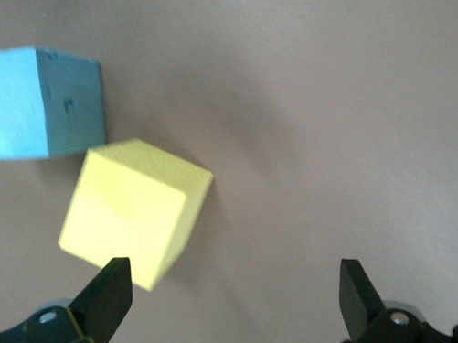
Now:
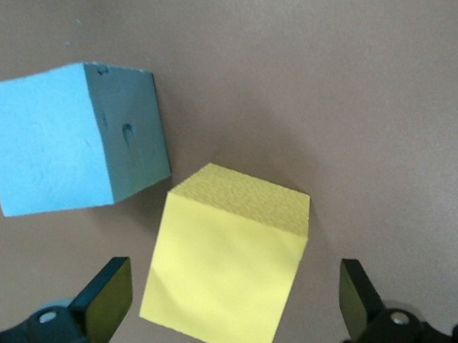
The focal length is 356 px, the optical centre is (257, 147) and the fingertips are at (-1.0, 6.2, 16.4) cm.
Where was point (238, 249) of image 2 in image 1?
[137, 199]
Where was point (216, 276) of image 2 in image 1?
[118, 219]
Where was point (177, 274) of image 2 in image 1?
[89, 215]
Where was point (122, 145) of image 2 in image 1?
[62, 115]
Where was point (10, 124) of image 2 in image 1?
out of view
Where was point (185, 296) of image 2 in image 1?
[93, 232]
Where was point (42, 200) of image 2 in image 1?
out of view
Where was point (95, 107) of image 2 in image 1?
[41, 82]
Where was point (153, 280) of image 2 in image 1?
[70, 217]
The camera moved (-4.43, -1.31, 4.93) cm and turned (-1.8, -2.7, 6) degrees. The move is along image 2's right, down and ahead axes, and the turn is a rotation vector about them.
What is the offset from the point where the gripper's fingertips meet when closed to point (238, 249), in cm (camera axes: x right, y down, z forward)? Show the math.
Same point in image 1: (137, 199)
Lens distortion: small
Without the rotation = (137, 199) rotated by (1.8, 2.7, -6) degrees = (161, 198)
Shift in x = 161 − 238 = -77 px
Pixels from centre = 161 − 257 = -96 px
Depth = (focal length × move right − pixels from centre × move ahead) ÷ shift = (356 × (-4.43) − (-96) × 4.93) ÷ (-77) = (-1577.08 − (-473.28)) ÷ (-77) = -1103.8 ÷ (-77) = 14.3 cm
Right of the camera = (x − centre x) × depth ÷ focal length = (238 − 257) × 14.3 ÷ 356 = -0.8 cm
Down from the camera = (y − centre y) × depth ÷ focal length = (249 − 147) × 14.3 ÷ 356 = 4.1 cm
Offset = (right, down, depth) − fingertips = (-0.8, 4.1, 14.3) − (-1.0, 6.2, 16.4) = (0.2, -2.1, -2.1) cm
Between the fingers? no
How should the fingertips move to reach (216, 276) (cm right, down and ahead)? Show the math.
Same point in image 1: (118, 219)
Lens distortion: small
Without the rotation = (118, 219) rotated by (1.8, 2.7, -6) degrees = (145, 219)
Shift in x = 145 − 216 = -71 px
Pixels from centre = 145 − 257 = -112 px
Depth = (focal length × move right − pixels from centre × move ahead) ÷ shift = (356 × (-4.43) − (-112) × 4.93) ÷ (-71) = (-1577.08 − (-552.16)) ÷ (-71) = -1024.92 ÷ (-71) = 14.4 cm
Right of the camera = (x − centre x) × depth ÷ focal length = (216 − 257) × 14.4 ÷ 356 = -1.7 cm
Down from the camera = (y − centre y) × depth ÷ focal length = (276 − 147) × 14.4 ÷ 356 = 5.2 cm
Offset = (right, down, depth) − fingertips = (-1.7, 5.2, 14.4) − (-1.0, 6.2, 16.4) = (-0.7, -1.0, -2.0) cm
Between the fingers? maybe
